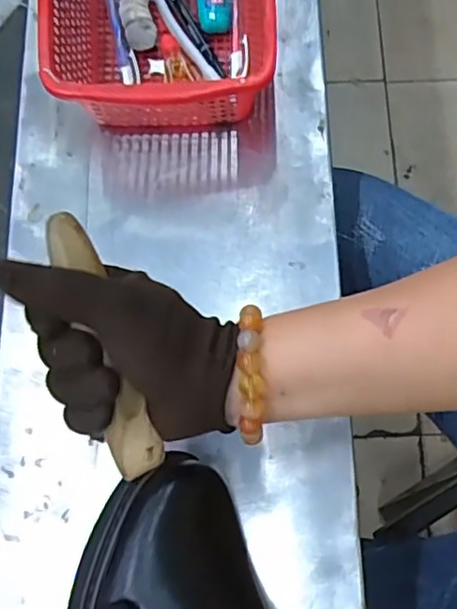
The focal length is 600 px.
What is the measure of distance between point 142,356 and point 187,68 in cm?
25.8

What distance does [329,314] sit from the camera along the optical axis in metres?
0.297

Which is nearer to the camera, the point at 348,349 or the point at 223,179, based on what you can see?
the point at 348,349

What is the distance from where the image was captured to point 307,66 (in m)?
0.470

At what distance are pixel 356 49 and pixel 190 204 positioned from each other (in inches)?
44.29

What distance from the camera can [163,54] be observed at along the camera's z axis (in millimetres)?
462

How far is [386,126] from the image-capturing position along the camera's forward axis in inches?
52.82

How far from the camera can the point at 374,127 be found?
133.8 cm

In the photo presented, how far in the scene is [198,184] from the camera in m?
0.439

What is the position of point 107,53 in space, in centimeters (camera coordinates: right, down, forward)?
(-8.8, -18.7, 47.1)

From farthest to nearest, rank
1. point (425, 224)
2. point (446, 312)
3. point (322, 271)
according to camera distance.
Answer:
1. point (425, 224)
2. point (322, 271)
3. point (446, 312)

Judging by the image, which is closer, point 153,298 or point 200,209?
point 153,298

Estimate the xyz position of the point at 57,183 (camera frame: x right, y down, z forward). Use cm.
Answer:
(-11.8, -8.4, 44.2)

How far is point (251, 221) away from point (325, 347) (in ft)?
0.544

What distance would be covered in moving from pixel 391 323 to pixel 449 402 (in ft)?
0.182

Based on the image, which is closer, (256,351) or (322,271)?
(256,351)

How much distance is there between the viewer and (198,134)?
448 mm

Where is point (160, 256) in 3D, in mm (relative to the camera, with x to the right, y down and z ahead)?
(-46, -33, 426)

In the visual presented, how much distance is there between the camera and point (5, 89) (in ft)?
1.590

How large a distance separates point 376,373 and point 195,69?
284 mm

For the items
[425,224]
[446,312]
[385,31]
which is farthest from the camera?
[385,31]

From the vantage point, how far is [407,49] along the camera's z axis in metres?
1.385

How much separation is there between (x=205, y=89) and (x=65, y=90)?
0.086m
